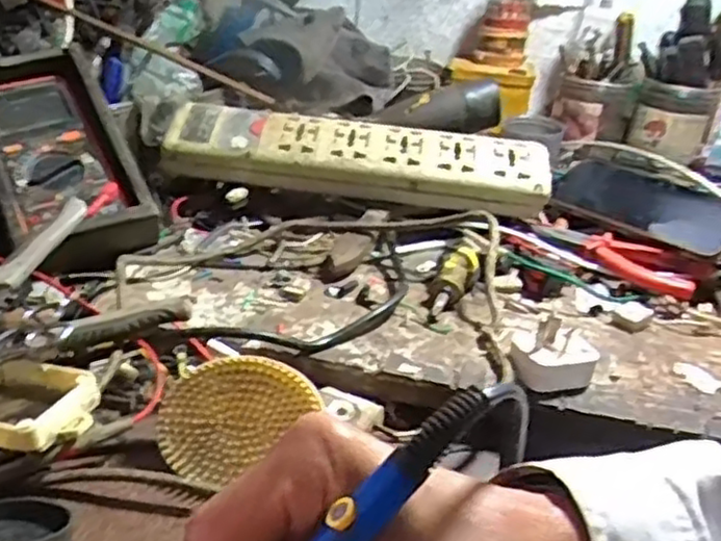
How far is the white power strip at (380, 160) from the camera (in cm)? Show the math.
Opposite edges: (163, 139), (552, 182)
Real span across the line of sight ≈ 33.8 cm
Span in the image = √((552 - 163)² + (182 - 139)²) = 391 px
Focal length ≈ 750 px
Distance = focal length · real span / span in the image = 750 · 33.8 / 391 = 64.8 cm
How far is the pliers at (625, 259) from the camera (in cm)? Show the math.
Opposite edges: (537, 227), (693, 296)
Real span across the line of sight ≈ 14.3 cm
Span in the image = √((693 - 537)² + (296 - 227)²) = 171 px
Distance = focal length · real span / span in the image = 750 · 14.3 / 171 = 62.7 cm
